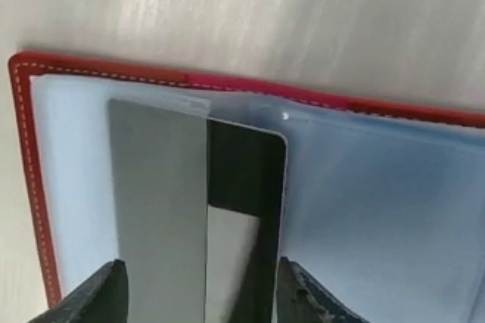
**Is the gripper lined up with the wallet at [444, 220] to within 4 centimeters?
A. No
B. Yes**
A. No

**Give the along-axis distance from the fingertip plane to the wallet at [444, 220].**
0.7 centimeters

